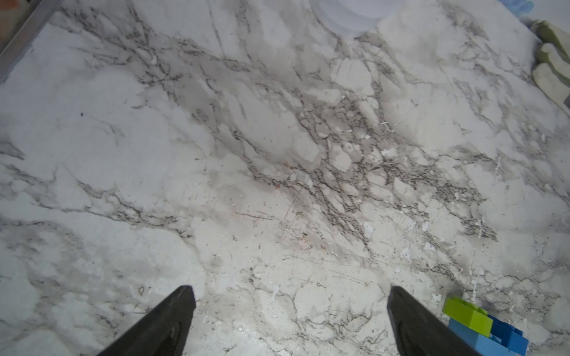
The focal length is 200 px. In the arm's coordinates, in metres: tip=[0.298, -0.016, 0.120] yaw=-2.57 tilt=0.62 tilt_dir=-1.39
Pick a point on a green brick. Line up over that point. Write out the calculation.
Green brick: pixel (465, 315)
Spot straight below the gripper: (259, 245)
Gap right in the picture ~ 0.226 m
Gap up in the picture ~ -0.077 m
Picture right, in the arm's axes = (cos(yaw), sin(yaw)) = (cos(-2.57), sin(-2.57)) = (-0.841, -0.541)
Picture up, in the arm's axes = (-sin(yaw), cos(yaw)) = (0.541, -0.841)
Move = gap right * picture right + gap up * picture up = 0.226 * (-0.841, -0.541) + (-0.077) * (0.541, -0.841) = (-0.232, -0.058) m
Target = tip + move = (0.298, -0.016) + (-0.232, -0.058) = (0.066, -0.074) m
Distance to move = sqrt((-0.232)**2 + (-0.058)**2) = 0.239 m
Lined up before moving (within 0.02 m)? 0.239 >= 0.02, so no
